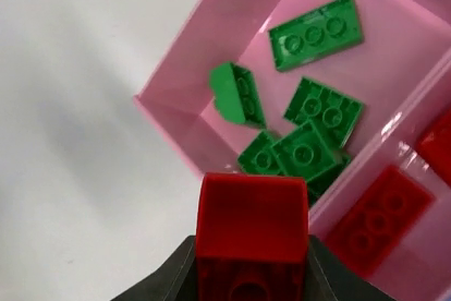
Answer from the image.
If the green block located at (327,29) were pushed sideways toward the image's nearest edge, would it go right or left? right
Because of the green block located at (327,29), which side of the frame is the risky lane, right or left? right
